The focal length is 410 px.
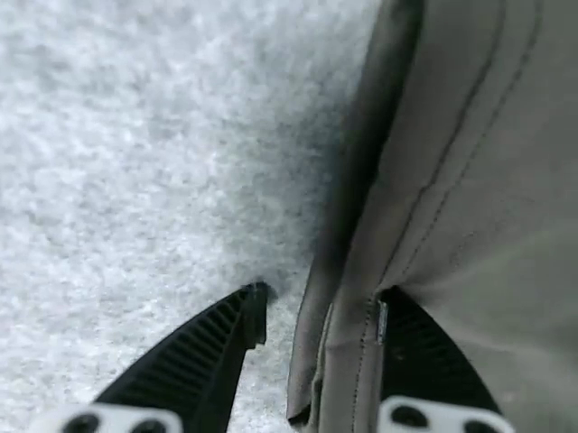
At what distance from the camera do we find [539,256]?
0.110m

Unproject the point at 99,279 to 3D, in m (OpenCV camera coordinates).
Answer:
(-0.047, 0.017, 0.108)

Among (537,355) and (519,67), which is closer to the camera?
(519,67)

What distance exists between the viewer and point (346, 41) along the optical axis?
7.2 centimetres

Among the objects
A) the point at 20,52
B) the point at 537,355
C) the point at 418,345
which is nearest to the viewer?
the point at 20,52

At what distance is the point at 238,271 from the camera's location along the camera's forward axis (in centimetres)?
10.9

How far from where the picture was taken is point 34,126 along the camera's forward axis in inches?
3.14

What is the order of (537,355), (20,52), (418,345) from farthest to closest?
(537,355)
(418,345)
(20,52)

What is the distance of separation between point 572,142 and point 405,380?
6.1cm

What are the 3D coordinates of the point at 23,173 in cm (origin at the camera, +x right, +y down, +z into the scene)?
(-5.4, -0.8, 8.6)

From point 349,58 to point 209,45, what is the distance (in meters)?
0.025

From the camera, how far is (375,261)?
0.354 ft

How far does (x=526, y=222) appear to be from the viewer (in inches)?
4.03

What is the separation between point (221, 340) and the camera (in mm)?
99

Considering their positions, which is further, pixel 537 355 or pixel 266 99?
pixel 537 355

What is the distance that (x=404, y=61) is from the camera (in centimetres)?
7.6

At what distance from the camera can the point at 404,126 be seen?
84mm

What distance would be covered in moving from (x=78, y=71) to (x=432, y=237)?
86mm

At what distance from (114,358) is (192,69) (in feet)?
0.329

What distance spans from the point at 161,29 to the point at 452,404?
0.086 m

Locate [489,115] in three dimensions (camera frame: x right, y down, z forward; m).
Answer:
(0.042, -0.020, 0.082)

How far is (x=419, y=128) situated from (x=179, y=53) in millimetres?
49

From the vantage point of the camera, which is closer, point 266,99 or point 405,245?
point 266,99
